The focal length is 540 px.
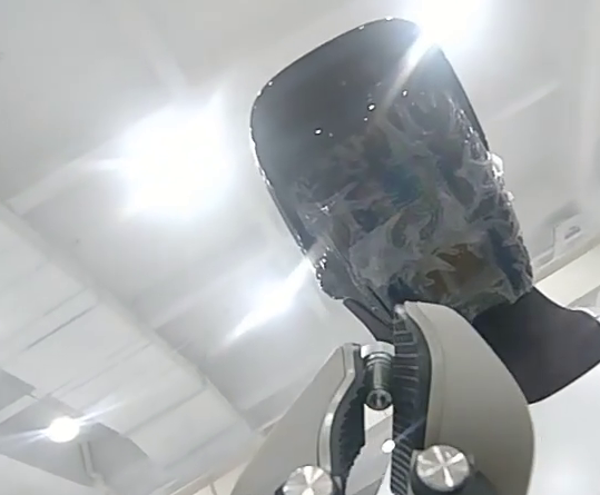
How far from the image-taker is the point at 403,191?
1.114ft

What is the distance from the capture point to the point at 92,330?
4081 mm

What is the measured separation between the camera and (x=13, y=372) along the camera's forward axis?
163.91 inches

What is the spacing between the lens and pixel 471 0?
3401mm

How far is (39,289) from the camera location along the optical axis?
3.838 m

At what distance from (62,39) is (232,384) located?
2839 millimetres

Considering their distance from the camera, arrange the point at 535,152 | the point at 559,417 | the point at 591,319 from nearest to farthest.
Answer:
1. the point at 559,417
2. the point at 591,319
3. the point at 535,152

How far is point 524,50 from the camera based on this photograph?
3619mm

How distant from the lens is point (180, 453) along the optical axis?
4.896m

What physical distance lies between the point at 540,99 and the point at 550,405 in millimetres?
4096

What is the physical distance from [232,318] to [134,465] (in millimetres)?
1735

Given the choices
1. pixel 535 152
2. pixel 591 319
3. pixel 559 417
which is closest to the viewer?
pixel 559 417

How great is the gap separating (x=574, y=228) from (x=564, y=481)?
494.1 cm

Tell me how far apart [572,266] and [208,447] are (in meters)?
3.694

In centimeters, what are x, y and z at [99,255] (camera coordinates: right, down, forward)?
(-137.3, 4.9, 394.7)

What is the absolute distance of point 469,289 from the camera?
1.091 ft

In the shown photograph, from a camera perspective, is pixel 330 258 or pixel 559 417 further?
pixel 330 258

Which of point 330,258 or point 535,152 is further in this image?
point 535,152

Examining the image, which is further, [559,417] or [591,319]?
[591,319]

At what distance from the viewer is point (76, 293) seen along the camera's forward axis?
12.769 ft

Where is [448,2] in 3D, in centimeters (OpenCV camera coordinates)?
(92.8, -148.2, 340.4)

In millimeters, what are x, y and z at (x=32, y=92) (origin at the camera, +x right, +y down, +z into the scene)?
(-1553, -914, 3465)

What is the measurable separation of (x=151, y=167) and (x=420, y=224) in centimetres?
353.5
